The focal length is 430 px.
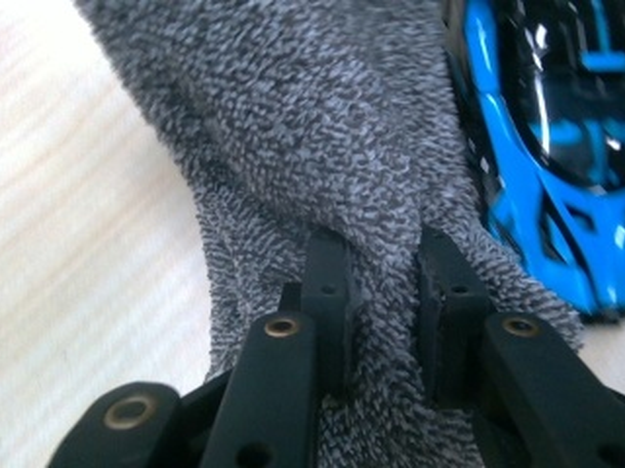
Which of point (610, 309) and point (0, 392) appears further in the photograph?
point (0, 392)

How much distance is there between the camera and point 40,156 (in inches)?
5.67

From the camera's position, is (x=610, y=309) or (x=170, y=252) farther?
(x=170, y=252)

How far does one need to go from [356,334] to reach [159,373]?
0.07 m

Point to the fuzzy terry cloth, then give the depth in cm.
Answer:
[313,125], 8.7 cm

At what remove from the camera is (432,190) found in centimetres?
9.6

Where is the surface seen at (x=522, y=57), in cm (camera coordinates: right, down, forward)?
(5.9, -5.0, 11.5)

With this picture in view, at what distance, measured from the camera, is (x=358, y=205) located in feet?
0.28

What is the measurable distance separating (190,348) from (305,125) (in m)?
0.07

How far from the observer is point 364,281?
0.09 meters

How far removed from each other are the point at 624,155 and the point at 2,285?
0.18 m

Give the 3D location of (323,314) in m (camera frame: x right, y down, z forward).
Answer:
(0.002, 0.014, 0.074)

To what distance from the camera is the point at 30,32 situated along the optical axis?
161 millimetres

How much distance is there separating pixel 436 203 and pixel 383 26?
4.6 centimetres

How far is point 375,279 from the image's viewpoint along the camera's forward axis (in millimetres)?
86

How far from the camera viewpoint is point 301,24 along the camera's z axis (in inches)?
3.40

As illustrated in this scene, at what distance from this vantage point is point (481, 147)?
98 millimetres
